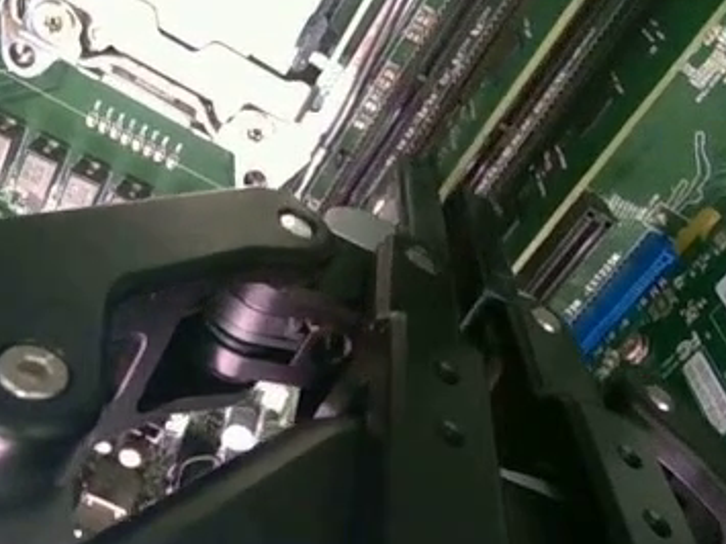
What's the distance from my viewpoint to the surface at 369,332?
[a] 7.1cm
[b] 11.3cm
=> [b]
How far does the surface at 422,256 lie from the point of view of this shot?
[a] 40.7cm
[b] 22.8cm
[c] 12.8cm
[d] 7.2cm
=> [c]
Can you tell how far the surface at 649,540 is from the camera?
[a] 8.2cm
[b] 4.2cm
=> [a]
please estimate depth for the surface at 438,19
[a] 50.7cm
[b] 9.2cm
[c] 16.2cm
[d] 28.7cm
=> [c]
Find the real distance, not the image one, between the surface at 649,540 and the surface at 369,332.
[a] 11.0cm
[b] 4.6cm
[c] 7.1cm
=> [b]
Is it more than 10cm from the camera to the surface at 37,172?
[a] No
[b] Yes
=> [b]
